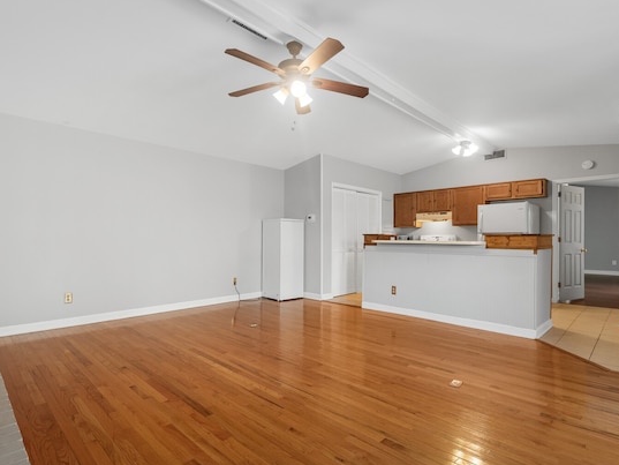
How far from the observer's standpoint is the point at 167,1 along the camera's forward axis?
8.49 feet

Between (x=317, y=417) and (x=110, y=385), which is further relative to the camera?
(x=110, y=385)

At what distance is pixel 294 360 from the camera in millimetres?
3113

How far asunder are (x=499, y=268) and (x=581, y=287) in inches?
143

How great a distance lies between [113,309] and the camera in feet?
15.3

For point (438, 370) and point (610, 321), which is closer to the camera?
point (438, 370)

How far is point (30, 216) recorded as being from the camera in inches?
159

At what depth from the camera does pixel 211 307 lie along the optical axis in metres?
5.45

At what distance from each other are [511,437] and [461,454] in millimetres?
360

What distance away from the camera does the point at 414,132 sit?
5502 mm

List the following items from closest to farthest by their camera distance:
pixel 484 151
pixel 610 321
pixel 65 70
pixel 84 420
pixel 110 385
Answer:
pixel 84 420 < pixel 110 385 < pixel 65 70 < pixel 610 321 < pixel 484 151

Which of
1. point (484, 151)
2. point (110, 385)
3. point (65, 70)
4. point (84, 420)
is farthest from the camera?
point (484, 151)

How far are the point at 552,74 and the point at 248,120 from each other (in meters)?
3.42

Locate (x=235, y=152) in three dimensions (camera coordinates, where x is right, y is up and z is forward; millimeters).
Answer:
(-1200, 1294, 5710)

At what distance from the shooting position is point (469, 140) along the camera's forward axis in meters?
5.48

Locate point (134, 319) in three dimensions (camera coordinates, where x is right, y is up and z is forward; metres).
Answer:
(-2.34, -1.16, 4.70)

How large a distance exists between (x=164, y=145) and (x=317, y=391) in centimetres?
421

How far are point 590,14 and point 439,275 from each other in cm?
295

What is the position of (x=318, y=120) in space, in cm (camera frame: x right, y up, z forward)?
(13, 156, 487)

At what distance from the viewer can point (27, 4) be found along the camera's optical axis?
250cm

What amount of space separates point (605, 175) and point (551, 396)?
4.61 m

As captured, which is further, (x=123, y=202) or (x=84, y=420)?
(x=123, y=202)

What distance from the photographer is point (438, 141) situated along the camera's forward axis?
19.5ft
